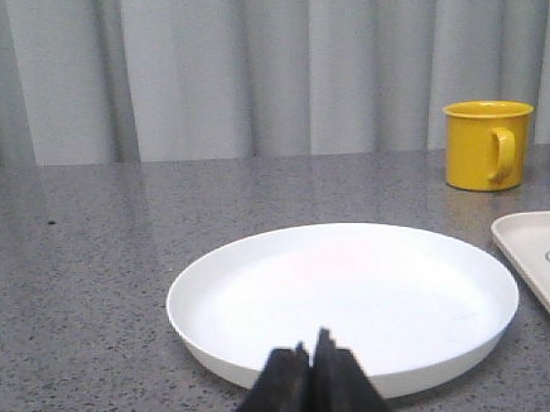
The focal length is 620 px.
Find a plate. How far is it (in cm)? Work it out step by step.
Position in the image: (418, 301)
Edges: (168, 296), (510, 318)
Size in the image = √((510 − 168)² + (318 − 296)²) = 343 px
Physical size ≈ 17.6 cm
Distance = focal length × physical size ÷ size in the image = 620 × 17.6 ÷ 343 = 31.8 cm
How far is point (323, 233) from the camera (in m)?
0.424
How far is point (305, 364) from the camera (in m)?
0.117
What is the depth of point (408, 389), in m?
0.268
